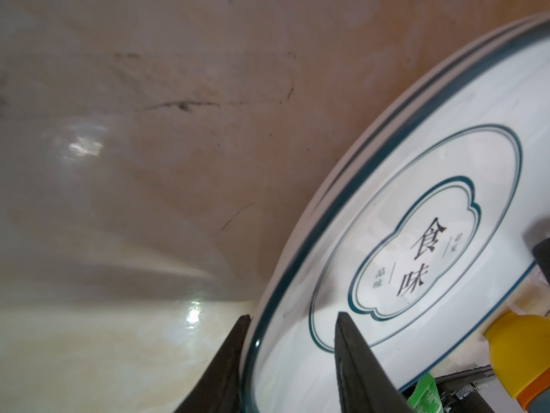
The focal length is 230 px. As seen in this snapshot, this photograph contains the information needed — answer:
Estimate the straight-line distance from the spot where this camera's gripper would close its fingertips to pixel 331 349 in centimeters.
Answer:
4.6

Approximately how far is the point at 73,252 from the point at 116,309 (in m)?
0.028

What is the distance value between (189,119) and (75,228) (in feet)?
0.146

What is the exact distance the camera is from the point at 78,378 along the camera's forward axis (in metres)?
0.102

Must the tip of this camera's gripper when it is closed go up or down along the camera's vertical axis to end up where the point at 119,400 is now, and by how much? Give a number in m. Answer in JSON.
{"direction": "down", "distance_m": 0.037}

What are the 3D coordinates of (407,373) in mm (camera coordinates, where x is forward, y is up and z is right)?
(174, -119, 102)

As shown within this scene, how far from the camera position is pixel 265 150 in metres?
0.076

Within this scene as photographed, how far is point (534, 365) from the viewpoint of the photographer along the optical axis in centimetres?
24.9

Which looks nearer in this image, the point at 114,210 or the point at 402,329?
the point at 114,210

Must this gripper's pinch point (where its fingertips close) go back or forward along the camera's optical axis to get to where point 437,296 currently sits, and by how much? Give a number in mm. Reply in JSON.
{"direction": "forward", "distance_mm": 53}

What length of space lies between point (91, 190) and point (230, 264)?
0.051 m

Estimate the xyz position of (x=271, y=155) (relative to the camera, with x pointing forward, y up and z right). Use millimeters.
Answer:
(77, 16, -1)

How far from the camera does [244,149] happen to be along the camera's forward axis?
7.3cm

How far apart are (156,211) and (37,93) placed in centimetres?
3.6

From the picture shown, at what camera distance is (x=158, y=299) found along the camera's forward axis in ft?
0.310

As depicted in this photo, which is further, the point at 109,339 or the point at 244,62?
the point at 109,339

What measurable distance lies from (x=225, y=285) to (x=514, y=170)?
142 mm

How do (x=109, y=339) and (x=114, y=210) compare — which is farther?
(x=109, y=339)

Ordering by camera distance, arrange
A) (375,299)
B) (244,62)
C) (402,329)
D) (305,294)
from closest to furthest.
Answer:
(244,62)
(305,294)
(375,299)
(402,329)

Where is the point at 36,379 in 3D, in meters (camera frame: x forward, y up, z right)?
(0.095, -0.060, -0.088)

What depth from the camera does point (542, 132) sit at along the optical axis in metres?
0.087

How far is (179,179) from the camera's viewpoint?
0.239ft

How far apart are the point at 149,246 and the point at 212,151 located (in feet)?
0.125

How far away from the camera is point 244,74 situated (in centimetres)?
6.3

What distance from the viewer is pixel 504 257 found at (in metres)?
0.143

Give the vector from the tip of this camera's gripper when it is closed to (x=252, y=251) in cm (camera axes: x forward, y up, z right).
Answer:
(0.1, 3.0, -1.5)

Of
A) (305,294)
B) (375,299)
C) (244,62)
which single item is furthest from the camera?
(375,299)
